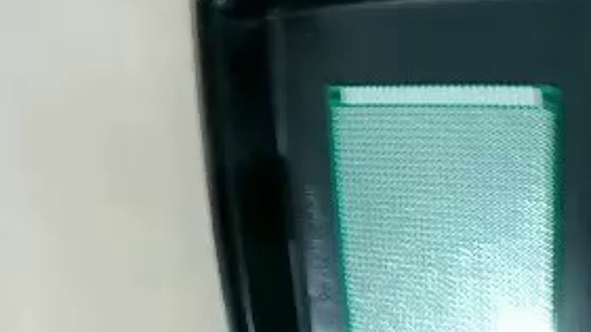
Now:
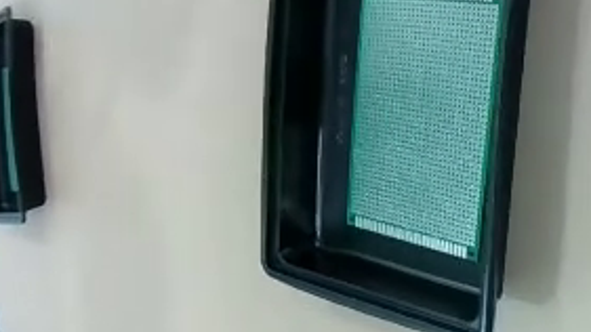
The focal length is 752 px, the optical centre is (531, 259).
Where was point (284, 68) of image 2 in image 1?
[240, 221]
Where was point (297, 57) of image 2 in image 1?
[253, 202]
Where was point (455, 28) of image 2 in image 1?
[480, 143]
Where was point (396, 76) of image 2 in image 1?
[398, 207]
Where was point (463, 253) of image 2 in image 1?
out of view
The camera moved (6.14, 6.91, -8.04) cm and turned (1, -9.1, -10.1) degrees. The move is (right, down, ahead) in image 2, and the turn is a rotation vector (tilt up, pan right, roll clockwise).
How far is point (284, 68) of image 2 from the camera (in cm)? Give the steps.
Same point in image 1: (240, 221)
Lens distortion: too large to triangulate
Depth by eye ~ 33.9 cm
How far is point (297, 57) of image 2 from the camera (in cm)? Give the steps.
Same point in image 1: (253, 202)
Lens distortion: too large to triangulate
Depth by eye ~ 34.3 cm
